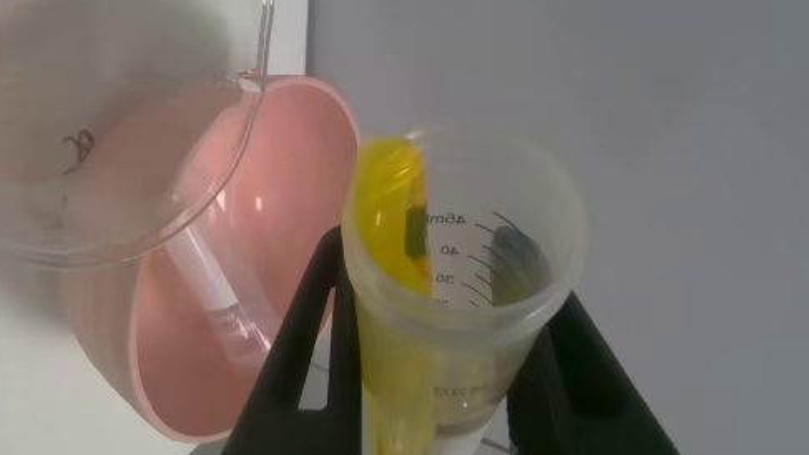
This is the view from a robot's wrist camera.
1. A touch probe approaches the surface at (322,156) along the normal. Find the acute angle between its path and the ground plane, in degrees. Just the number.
29
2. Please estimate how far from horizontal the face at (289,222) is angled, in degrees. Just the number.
56
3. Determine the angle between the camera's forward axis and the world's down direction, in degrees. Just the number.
73
